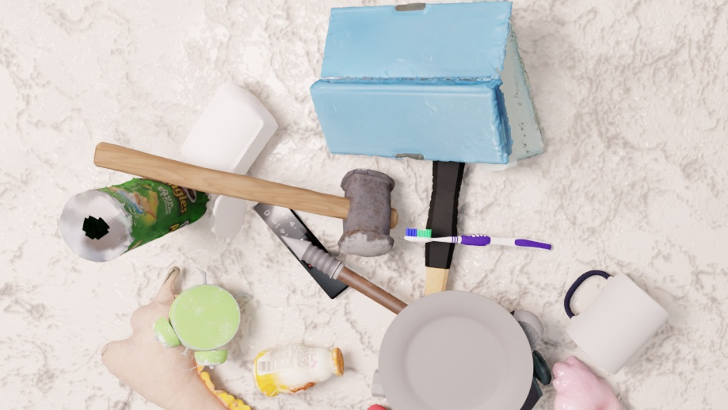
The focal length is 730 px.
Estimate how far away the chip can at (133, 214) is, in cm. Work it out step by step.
Edges: (74, 253), (204, 193)
Actual size across the view ≈ 15.7 cm
Size in the image = √((204 - 74)² + (253 - 193)²) = 143 px
Depth = focal length · actual size / size in the image = 730 · 15.7 / 143 = 80.1 cm
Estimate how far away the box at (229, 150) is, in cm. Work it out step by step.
Edges: (259, 100), (212, 231)
Actual size across the view ≈ 16.2 cm
Size in the image = √((259 - 212)² + (231 - 100)²) = 139 px
Depth = focal length · actual size / size in the image = 730 · 16.2 / 139 = 85.1 cm
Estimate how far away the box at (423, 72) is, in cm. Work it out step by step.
Edges: (309, 89), (501, 89)
Actual size across the view ≈ 20.7 cm
Size in the image = 501 - 309 = 192 px
Depth = focal length · actual size / size in the image = 730 · 20.7 / 192 = 78.7 cm
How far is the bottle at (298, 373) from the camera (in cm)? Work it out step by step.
Edges: (253, 374), (343, 358)
Actual size across the view ≈ 11.4 cm
Size in the image = √((343 - 253)² + (374 - 358)²) = 91 px
Depth = focal length · actual size / size in the image = 730 · 11.4 / 91 = 91.5 cm
